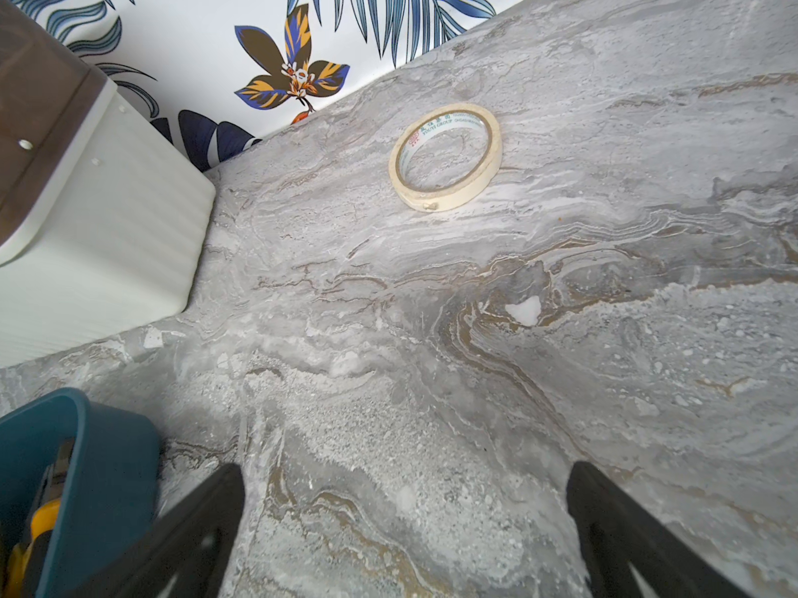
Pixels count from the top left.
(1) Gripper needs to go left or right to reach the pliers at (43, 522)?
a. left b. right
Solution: a
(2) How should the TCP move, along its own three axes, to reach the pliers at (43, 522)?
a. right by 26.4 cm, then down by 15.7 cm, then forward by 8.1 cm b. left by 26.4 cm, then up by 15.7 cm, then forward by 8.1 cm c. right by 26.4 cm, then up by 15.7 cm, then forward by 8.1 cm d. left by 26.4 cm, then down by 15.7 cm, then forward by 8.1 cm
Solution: d
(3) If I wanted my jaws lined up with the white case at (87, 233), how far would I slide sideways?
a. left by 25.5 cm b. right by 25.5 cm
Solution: a
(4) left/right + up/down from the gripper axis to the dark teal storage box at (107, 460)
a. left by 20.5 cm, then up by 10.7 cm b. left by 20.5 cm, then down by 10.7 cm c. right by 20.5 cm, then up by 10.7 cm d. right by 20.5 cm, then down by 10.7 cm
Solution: b
